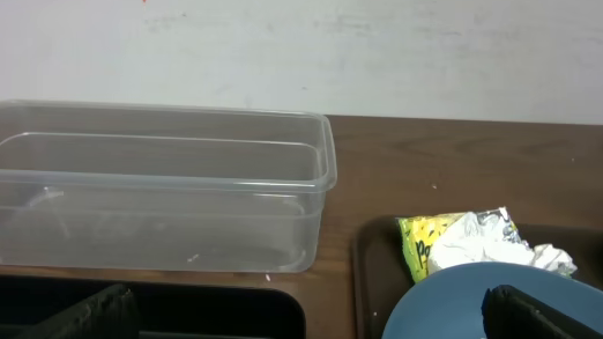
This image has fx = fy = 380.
Along the camera's viewing axis, the large blue bowl at (434, 329) is 257 mm out.
In the plane perpendicular to the gripper's axis, the tool must move to align with the large blue bowl at (434, 329) by 87 mm to the right and 137 mm down.
